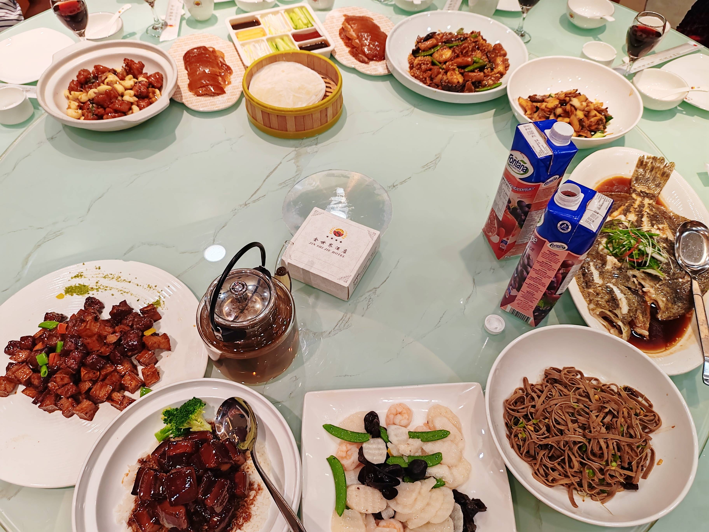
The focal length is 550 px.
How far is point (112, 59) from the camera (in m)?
1.120
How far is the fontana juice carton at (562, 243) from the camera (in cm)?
80.9
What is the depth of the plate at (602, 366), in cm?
76.5
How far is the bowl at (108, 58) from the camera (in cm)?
115.4
